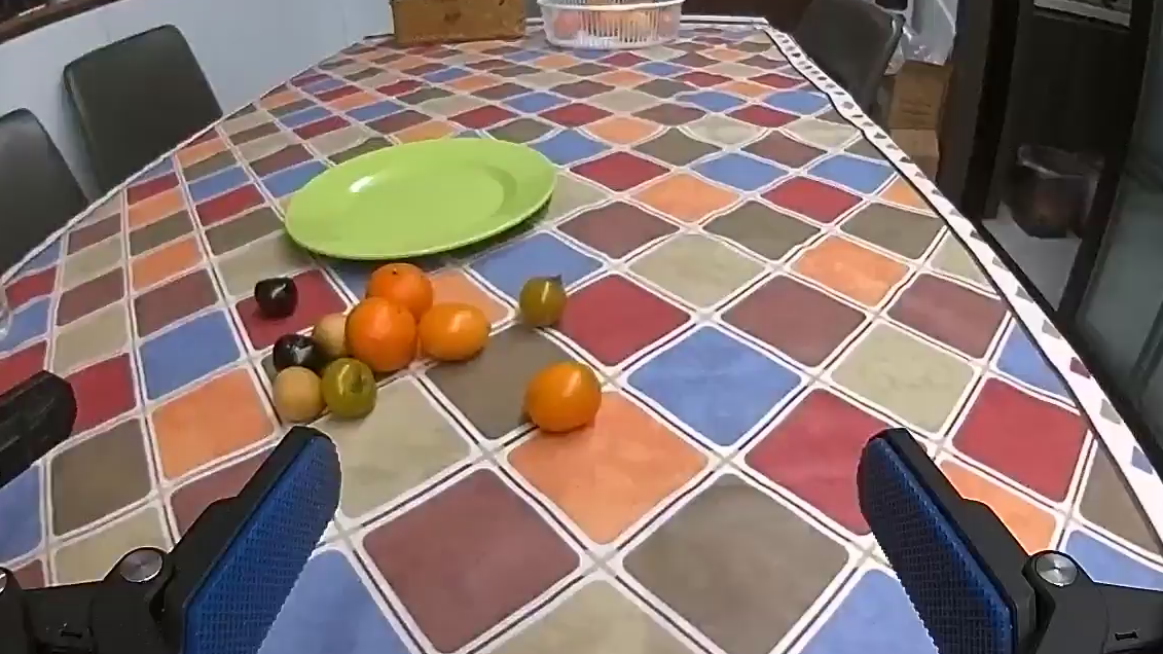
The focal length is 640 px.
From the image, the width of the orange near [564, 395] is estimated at 3.4 centimetres.
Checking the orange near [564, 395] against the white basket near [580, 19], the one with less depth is the orange.
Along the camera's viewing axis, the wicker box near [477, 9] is 110.8 centimetres out.
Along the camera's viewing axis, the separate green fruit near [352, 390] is 28.3 centimetres out.
